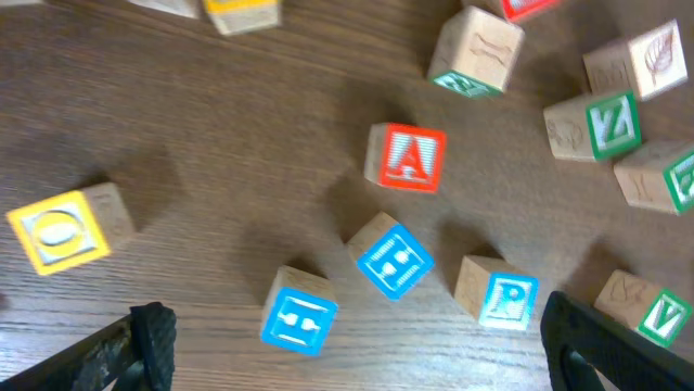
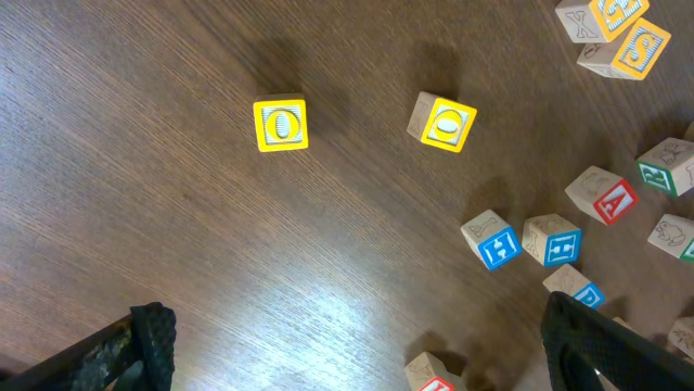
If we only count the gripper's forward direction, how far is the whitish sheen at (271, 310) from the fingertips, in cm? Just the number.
15.7
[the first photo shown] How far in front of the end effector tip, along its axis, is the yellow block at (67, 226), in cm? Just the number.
5.7
